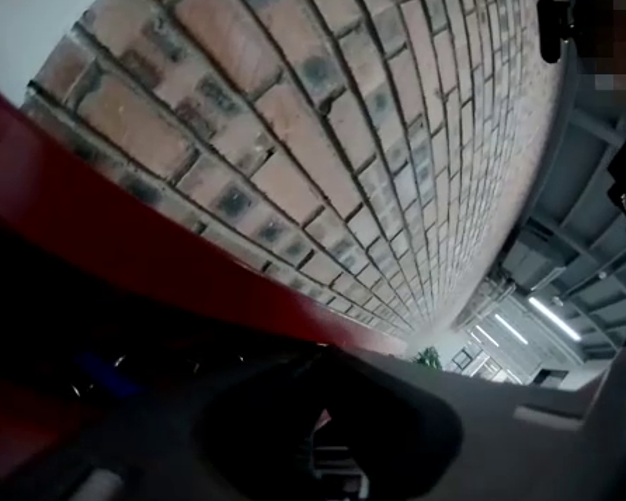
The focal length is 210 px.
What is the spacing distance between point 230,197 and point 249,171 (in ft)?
0.12

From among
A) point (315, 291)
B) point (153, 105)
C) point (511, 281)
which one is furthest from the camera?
point (511, 281)

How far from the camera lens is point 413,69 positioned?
232 mm

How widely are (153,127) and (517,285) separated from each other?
4.90 meters

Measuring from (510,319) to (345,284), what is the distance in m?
5.47

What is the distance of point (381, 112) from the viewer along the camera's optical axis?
25.9 cm

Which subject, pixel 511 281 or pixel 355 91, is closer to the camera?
pixel 355 91

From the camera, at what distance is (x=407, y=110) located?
27.5 cm

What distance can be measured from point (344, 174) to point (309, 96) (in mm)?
123

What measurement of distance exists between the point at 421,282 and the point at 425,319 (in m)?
1.17

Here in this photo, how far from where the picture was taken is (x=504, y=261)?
280.3 cm

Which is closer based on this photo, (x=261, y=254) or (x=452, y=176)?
(x=261, y=254)

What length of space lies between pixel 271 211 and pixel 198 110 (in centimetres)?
14.5

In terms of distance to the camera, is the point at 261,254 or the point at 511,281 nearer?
the point at 261,254

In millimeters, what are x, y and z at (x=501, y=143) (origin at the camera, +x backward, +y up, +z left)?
(-539, 382, -660)

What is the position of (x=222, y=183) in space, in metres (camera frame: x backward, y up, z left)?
(-0.220, 0.074, 0.100)

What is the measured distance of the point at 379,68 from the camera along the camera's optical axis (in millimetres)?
213

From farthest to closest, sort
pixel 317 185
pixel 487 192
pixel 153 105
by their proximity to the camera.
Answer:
pixel 487 192 > pixel 317 185 > pixel 153 105

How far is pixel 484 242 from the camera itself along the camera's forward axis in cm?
133.9

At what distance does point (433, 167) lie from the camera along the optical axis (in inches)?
15.80

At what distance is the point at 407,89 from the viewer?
0.823 feet

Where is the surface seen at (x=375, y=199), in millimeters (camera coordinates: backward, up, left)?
(-368, 92, -113)

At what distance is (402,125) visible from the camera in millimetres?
290
